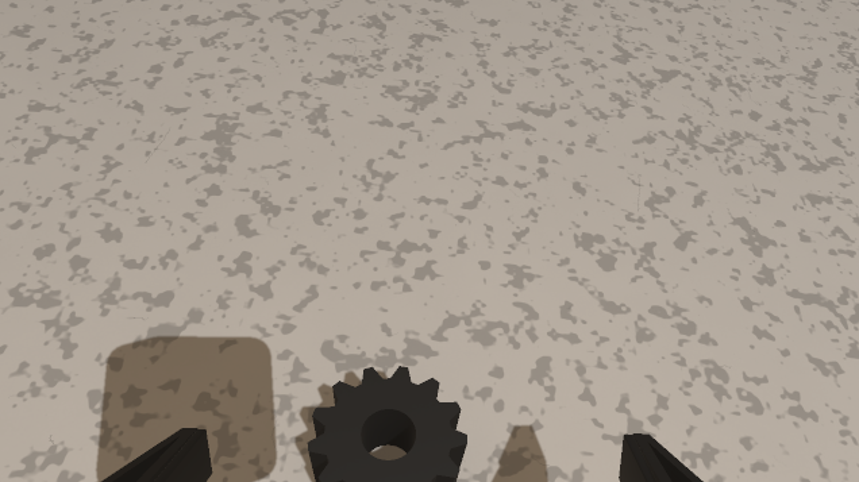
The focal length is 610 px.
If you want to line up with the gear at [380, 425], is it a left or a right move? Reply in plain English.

For alignment with the gear at [380, 425], the direction of travel is left.

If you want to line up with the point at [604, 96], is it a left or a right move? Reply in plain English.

For alignment with the point at [604, 96], the direction of travel is right.

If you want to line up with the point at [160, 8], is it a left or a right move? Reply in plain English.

For alignment with the point at [160, 8], the direction of travel is left.

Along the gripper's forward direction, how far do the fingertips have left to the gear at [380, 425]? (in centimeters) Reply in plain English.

The along-axis distance from the fingertips to the gear at [380, 425] works out to 2.8 cm.

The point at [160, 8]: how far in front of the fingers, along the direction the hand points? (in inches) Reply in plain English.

The forward distance from the fingertips along the gripper's axis to the point at [160, 8] is 7.8 in.

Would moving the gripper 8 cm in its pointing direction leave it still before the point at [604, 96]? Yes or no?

Yes.

